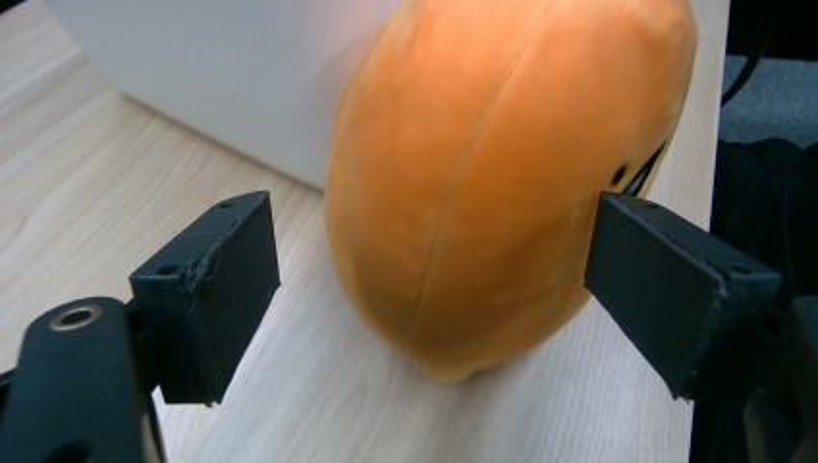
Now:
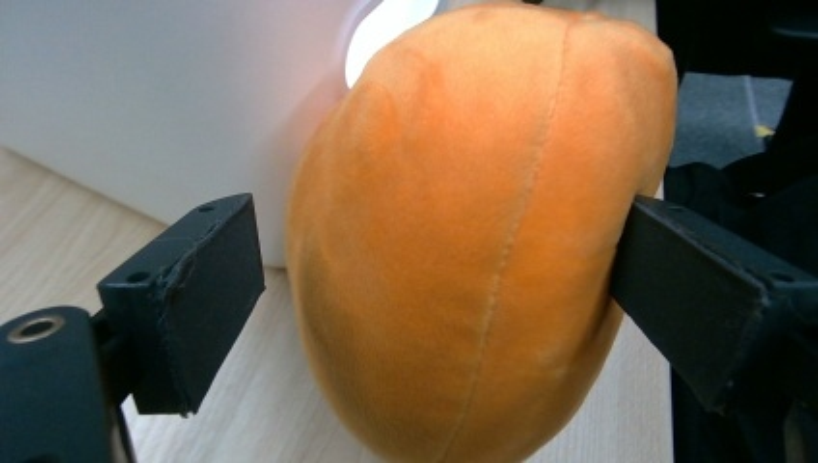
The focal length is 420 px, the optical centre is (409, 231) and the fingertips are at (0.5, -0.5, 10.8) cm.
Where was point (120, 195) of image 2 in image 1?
[210, 131]
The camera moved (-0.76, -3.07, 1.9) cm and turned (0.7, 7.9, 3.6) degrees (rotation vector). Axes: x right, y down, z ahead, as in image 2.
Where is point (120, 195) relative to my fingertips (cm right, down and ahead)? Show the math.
In image 1: (210, 131)
Lens distortion: small
Corrected for the turn = (210, 131) rotated by (-0.7, -7.9, -3.6) degrees = (128, 144)
Disparity in y = 144 - 195 = -51 px
Pixels from centre = 144 - 231 = -87 px
Depth = (focal length * move down - pixels from centre * move ahead) / disparity = (420 * (-3.07) - (-87) * 1.9) / (-51) = (-1289.4 - (-165.3)) / (-51) = -1124.1 / (-51) = 22.0 cm
Right of the camera ~ -15.3 cm
Down from the camera ~ -1.9 cm
Offset = (right, down, depth) - fingertips = (-15.3, -1.9, 22.0) - (0.5, -0.5, 10.8) = (-15.8, -1.4, 11.2) cm
Between the fingers? no
